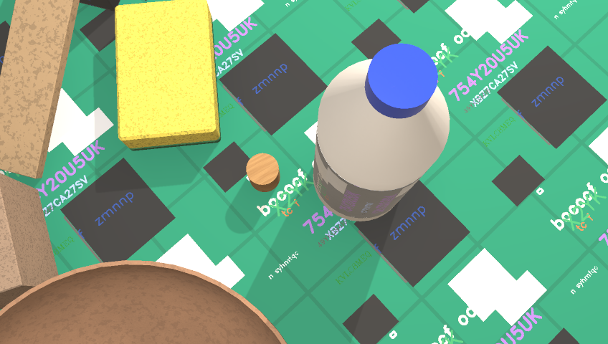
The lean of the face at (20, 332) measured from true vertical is 18 deg.
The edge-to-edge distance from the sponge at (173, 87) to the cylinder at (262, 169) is 1.3 in.
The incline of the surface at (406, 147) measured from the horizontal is 60 deg.
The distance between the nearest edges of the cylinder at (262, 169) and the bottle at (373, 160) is 1.0 in.
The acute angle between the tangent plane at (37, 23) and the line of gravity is 72 deg.
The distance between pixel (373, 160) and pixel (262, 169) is 5.4 in.
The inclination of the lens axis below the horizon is 77 deg.
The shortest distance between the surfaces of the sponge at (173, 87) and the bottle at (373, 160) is 2.9 in.
